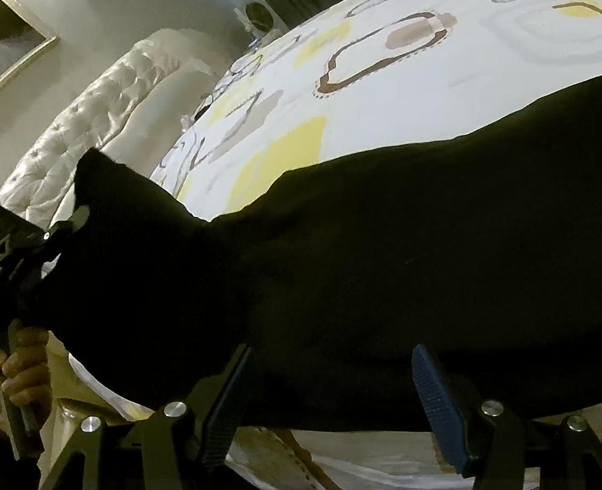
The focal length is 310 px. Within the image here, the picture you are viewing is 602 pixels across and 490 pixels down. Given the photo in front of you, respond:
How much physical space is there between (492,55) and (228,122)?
0.679 m

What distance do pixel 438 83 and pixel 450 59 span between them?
0.061 meters

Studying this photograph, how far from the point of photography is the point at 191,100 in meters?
1.320

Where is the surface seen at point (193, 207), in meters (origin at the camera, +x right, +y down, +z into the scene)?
(-0.200, -0.072, 0.548)

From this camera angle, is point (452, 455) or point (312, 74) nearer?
point (452, 455)

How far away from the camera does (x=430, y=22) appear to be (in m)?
0.395

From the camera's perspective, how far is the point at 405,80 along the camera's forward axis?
0.321 m

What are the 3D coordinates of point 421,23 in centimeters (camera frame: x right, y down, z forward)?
(19.6, -40.1, 41.2)

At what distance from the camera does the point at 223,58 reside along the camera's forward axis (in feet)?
5.234

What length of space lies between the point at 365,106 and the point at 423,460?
1.175 ft

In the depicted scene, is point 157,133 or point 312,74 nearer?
point 312,74

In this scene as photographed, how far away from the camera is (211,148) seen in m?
0.725

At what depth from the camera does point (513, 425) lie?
0.054 metres

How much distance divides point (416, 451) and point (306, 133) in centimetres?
37.7

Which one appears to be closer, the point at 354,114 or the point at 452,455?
the point at 452,455

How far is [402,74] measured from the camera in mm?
334

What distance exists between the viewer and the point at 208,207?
1.614 ft

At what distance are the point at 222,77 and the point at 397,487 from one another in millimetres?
1803

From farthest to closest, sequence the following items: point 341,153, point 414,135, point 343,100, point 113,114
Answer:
point 113,114
point 343,100
point 341,153
point 414,135

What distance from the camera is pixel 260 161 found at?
0.446m

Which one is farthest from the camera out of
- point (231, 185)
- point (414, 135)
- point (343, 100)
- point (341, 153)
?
point (231, 185)

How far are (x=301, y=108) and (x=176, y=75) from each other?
1257mm

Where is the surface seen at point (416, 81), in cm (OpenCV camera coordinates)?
(12.7, -19.5, 30.5)
